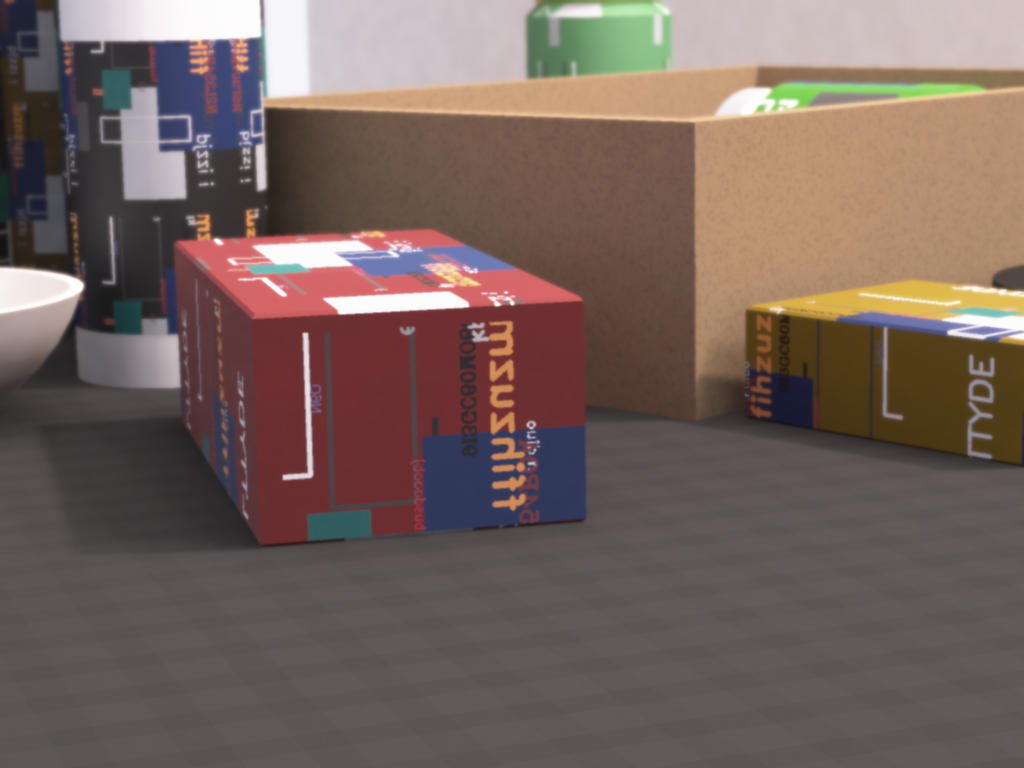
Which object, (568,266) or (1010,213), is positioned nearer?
(568,266)

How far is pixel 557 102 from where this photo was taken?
802 millimetres

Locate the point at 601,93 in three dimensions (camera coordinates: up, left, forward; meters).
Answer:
(0.106, -0.033, 0.820)

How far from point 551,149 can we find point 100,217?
130mm

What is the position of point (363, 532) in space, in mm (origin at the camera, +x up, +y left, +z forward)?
(-30, 30, 450)

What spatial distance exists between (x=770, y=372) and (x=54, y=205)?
0.991ft

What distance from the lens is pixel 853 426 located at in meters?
0.54

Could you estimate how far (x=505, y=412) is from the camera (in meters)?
0.45

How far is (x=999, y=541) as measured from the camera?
0.44 m

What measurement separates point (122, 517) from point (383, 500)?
6.1 centimetres

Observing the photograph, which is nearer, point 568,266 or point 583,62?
point 568,266

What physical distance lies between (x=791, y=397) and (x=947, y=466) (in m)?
0.06

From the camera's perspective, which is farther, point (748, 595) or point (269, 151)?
point (269, 151)

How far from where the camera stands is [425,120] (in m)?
0.61

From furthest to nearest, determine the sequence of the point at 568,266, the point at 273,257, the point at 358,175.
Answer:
the point at 358,175
the point at 568,266
the point at 273,257

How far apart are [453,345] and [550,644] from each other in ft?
0.29

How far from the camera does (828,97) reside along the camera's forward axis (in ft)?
2.55

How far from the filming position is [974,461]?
513 mm

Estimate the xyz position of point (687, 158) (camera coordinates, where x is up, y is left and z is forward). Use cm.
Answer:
(5.6, -4.3, 55.6)

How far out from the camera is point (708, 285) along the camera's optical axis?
56.4 cm

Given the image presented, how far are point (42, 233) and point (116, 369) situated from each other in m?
0.15

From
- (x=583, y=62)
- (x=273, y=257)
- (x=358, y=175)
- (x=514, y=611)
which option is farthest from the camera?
(x=583, y=62)

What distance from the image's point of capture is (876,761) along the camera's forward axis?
0.32m
